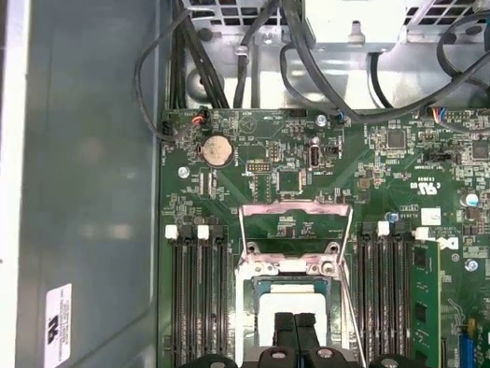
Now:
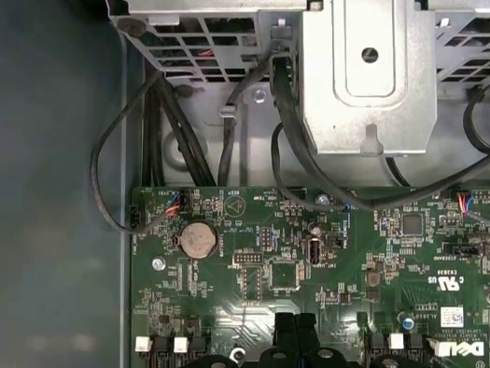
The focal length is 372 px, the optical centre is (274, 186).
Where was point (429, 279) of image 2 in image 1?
[411, 185]
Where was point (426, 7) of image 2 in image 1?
out of view
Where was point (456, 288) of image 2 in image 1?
[434, 192]
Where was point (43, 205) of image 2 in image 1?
[106, 84]
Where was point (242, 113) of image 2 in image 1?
[253, 53]
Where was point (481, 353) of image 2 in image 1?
[456, 247]
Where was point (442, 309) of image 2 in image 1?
[423, 210]
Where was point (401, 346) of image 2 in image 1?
[387, 232]
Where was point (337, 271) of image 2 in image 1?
[334, 177]
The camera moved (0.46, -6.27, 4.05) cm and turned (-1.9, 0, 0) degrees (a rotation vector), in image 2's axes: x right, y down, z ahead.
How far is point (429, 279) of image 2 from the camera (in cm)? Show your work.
Match in image 1: (411, 185)
Lens distortion: small
Corrected for the turn = (411, 185) rotated by (1.9, 0, 0) degrees = (411, 173)
Disparity in y = 173 − 279 = -106 px
Pixels from centre = 173 − 186 = -13 px
Depth = (focal length × move down − pixels from centre × move ahead) ÷ disparity = (372 × (-6.27) − (-13) × 4.05) ÷ (-106) = (-2332.44 − (-52.65)) ÷ (-106) = -2279.79 ÷ (-106) = 21.5 cm
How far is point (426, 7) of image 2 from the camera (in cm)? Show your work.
Match in image 1: out of view, so can't triangulate
Estimated depth ≈ 13.8 cm
